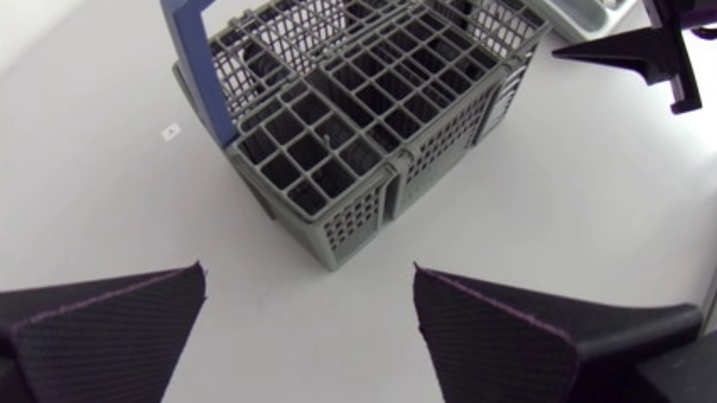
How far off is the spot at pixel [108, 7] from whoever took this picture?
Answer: 43.1 cm
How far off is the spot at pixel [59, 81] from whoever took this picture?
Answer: 37.7 cm
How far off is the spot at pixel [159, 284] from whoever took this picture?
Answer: 7.7 cm
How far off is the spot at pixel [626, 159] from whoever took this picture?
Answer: 31.5 cm
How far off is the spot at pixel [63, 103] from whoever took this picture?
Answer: 36.1 cm
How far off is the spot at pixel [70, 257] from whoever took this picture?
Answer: 28.9 cm
